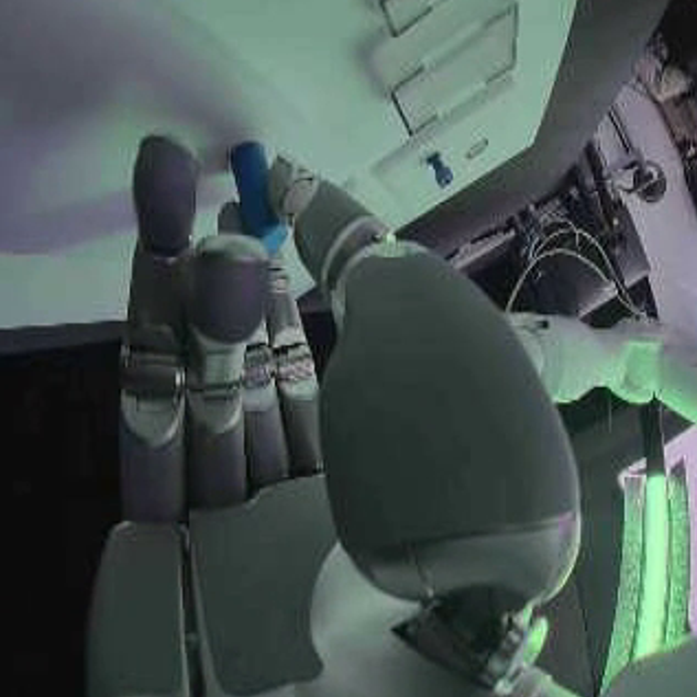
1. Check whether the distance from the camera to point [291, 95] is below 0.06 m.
No.
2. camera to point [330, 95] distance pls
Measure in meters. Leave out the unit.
0.114
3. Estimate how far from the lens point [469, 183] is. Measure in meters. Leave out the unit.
0.300
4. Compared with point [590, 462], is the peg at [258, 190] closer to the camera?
Yes.
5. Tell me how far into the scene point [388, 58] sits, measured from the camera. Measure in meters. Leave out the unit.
0.092
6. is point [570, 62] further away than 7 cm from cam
Yes.
